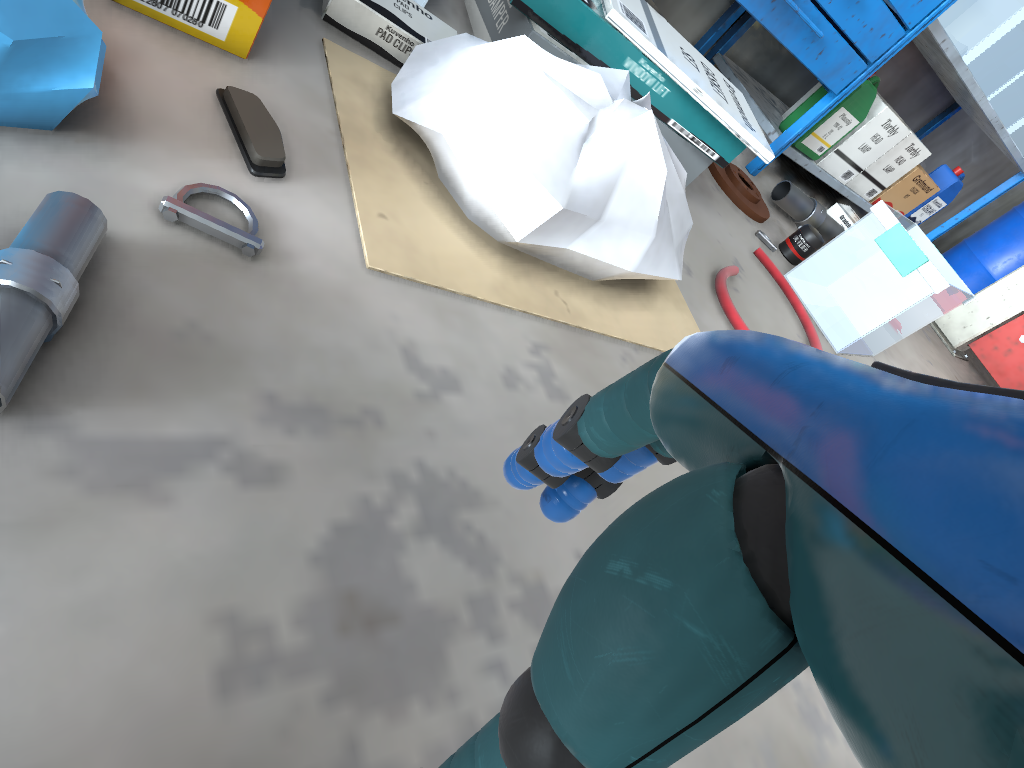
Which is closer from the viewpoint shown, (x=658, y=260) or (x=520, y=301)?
(x=520, y=301)

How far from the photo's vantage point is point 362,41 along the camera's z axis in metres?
0.904

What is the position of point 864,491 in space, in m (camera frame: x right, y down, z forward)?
(0.036, 0.011, 0.067)

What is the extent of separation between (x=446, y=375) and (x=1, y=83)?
40.5 cm

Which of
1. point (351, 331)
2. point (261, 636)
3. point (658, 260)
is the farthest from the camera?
point (658, 260)

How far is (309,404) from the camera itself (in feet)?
1.709

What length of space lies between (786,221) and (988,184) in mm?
2843

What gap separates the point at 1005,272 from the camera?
326.4 cm

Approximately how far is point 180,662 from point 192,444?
142 mm

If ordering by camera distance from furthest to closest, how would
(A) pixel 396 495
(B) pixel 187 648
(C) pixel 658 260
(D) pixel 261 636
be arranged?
(C) pixel 658 260 → (A) pixel 396 495 → (D) pixel 261 636 → (B) pixel 187 648

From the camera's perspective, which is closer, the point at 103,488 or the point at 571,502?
the point at 571,502

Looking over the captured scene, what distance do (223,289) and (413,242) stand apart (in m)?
0.243

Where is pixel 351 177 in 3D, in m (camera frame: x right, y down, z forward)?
(-0.178, -0.229, 0.715)

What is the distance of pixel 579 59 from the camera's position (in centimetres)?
111.1

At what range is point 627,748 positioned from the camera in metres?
0.086

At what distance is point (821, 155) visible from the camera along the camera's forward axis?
2211 mm

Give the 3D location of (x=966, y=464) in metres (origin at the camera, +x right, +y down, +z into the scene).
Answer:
(0.043, 0.008, 0.061)

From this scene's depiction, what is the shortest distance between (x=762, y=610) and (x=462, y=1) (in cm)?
142.8

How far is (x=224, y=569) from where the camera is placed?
1.349ft

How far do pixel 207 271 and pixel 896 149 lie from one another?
256.2cm

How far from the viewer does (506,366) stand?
712 millimetres

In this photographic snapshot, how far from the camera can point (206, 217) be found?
1.777 ft

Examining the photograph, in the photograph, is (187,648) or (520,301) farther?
(520,301)
